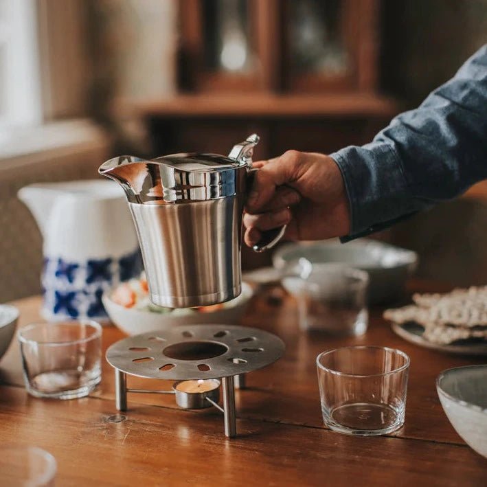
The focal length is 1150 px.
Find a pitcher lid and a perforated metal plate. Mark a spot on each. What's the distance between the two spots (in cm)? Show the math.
Pitcher lid: at (180, 175), depth ~ 98.6 cm
Perforated metal plate: at (196, 352), depth ~ 110.6 cm
Difference across the image ~ 16.4 cm
Depth difference = 110.6 - 98.6 = 12.0 cm
Total distance = sqrt(difference across the image**2 + depth difference**2) = sqrt(16.4**2 + 12.0**2) = 20.3 cm
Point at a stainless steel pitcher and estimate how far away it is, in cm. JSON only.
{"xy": [190, 222], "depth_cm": 100.5}
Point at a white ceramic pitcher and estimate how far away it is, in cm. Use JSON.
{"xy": [82, 244], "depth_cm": 134.9}
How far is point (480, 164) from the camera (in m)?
1.271
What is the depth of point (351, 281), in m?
1.315
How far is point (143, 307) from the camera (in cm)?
124.9
